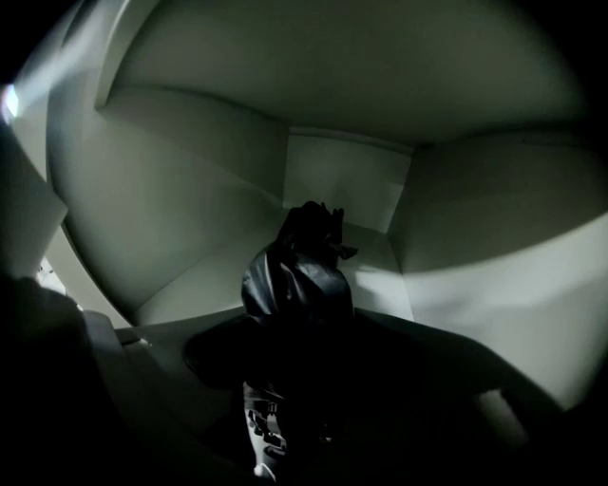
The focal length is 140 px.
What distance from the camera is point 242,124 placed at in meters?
0.164

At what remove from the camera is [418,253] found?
173mm

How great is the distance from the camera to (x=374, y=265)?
0.714 ft

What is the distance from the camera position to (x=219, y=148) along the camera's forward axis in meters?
0.144

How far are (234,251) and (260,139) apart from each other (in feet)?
0.638

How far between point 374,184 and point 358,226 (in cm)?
10.7

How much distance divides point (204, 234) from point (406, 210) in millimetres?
340

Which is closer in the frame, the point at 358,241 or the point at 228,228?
the point at 228,228

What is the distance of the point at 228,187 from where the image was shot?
0.589 ft

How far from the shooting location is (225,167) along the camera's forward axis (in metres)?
0.162

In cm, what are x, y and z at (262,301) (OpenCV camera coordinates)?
(-2.3, 3.3, 7.2)

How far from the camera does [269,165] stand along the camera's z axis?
267 mm

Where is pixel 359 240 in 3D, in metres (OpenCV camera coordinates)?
(0.112, 0.002, 0.282)

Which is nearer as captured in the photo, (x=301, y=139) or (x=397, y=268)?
(x=397, y=268)

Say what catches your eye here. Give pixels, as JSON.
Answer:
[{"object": "black umbrella", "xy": [296, 276]}]

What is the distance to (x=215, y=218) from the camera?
0.565 feet

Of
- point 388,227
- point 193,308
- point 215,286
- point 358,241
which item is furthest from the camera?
point 388,227

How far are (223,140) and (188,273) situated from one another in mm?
172
